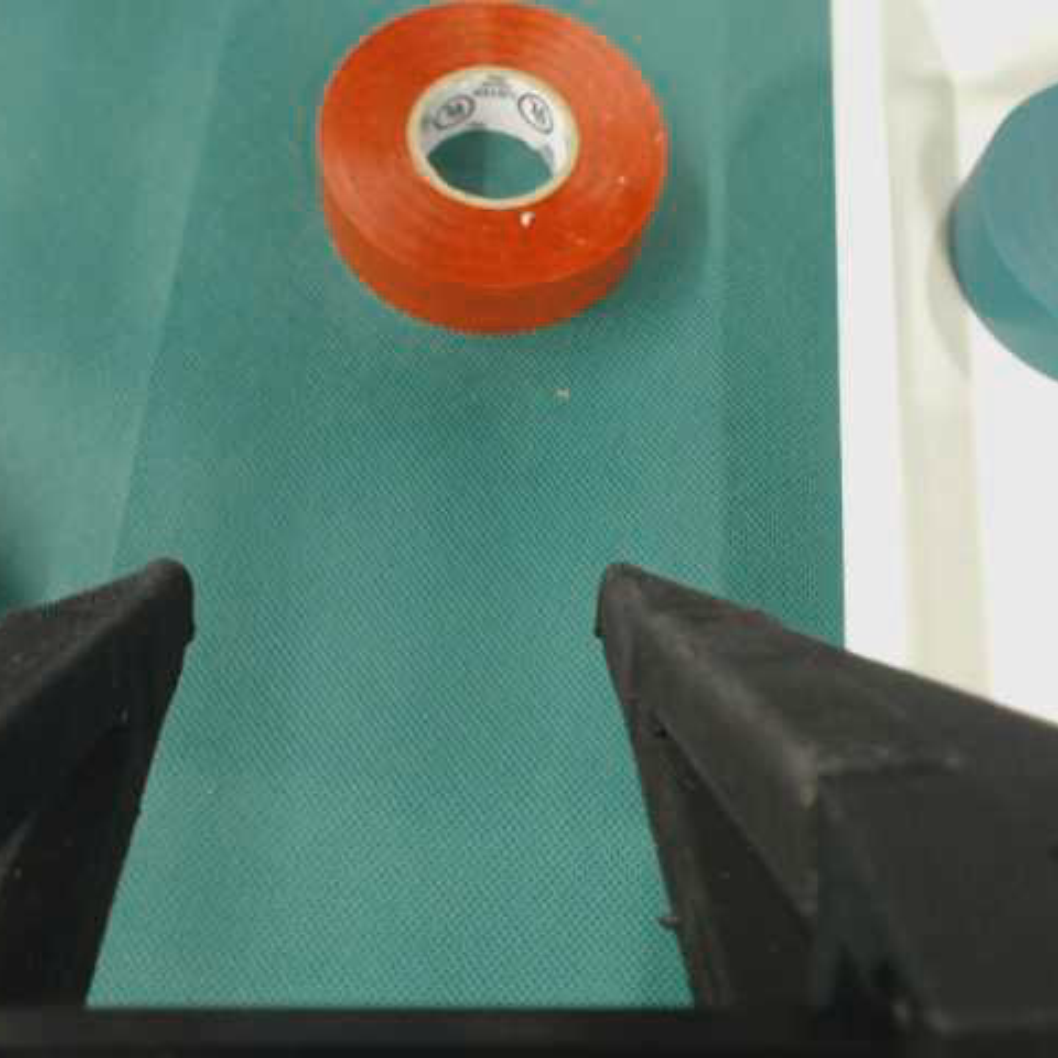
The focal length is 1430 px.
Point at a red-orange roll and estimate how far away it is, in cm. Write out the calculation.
Position in the image: (386, 199)
Edge pixels: (320, 167), (666, 167)
Span in pixels = 666 − 320 = 346 px
Physical span ≈ 7.3 cm
Depth = focal length × physical span / span in pixels = 1430 × 7.3 / 346 = 30.2 cm
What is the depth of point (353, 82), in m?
0.307
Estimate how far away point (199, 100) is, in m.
0.324
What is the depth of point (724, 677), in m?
0.112
